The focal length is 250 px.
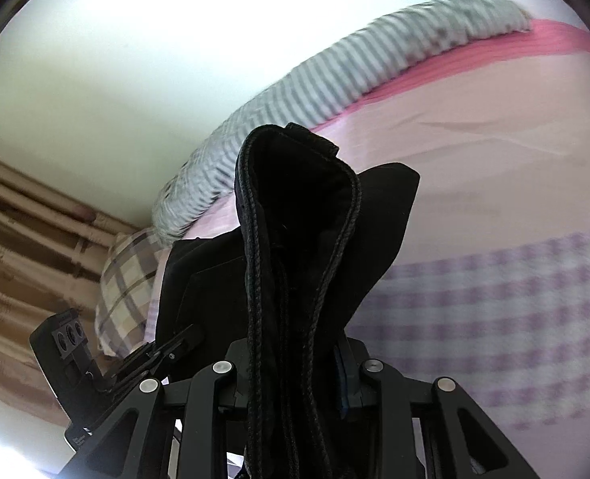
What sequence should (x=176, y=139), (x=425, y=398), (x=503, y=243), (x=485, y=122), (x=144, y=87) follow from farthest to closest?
(x=176, y=139) → (x=144, y=87) → (x=485, y=122) → (x=503, y=243) → (x=425, y=398)

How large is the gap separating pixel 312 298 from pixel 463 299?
139mm

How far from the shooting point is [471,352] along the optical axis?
129 mm

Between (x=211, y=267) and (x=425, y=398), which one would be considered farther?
(x=211, y=267)

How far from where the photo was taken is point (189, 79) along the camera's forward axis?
448 mm

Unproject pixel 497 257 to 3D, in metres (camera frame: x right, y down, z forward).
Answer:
(0.153, 0.010, 0.141)

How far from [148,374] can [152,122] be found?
65.2cm

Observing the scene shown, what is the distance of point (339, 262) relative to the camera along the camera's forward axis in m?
0.09

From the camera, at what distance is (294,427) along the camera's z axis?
0.211ft

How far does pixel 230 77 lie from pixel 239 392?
1.878 feet

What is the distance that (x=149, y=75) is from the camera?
1.376 ft

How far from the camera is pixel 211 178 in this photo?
0.46 m

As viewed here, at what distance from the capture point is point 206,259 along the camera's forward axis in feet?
0.71

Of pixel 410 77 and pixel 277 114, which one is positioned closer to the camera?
pixel 410 77

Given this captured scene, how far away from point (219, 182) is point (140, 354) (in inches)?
14.07

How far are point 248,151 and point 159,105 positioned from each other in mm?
613

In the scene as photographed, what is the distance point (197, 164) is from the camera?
479mm

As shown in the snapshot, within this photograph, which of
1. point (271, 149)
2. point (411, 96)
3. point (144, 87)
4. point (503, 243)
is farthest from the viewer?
point (144, 87)

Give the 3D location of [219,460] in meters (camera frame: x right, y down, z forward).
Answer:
(-0.019, 0.054, 0.041)

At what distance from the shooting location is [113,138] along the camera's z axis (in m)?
0.58

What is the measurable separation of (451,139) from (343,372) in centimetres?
24.6

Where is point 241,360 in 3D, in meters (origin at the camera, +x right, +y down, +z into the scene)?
(-0.019, 0.043, 0.081)
